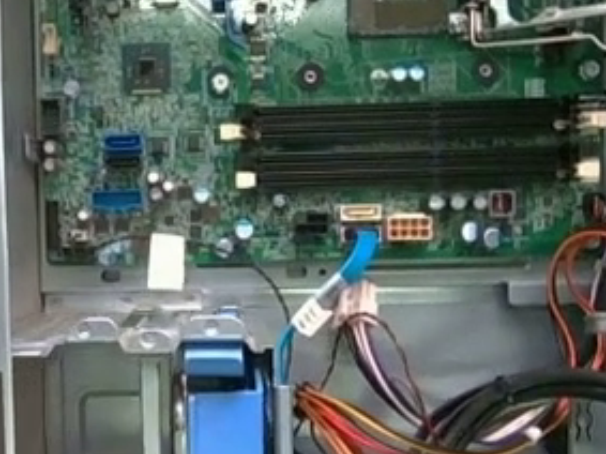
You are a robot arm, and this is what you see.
Question: What's the distance from my viewpoint to the surface at column 84, row 108? Reply in plain English.
Answer: It's about 14.6 inches away.

Question: How much distance separates the camera from the surface at column 330, row 343? Reply in plain English.
Answer: Around 15.3 inches.

Question: How far does the camera sit from the surface at column 178, row 369? Reply in plain English.
Answer: Roughly 9.4 inches.

Question: distance camera the surface at column 467, row 268
Reply in plain English.
Answer: 15.7 inches or so.

Question: distance camera the surface at column 71, row 371
Reply in plain English.
Answer: Close to 15.0 inches.

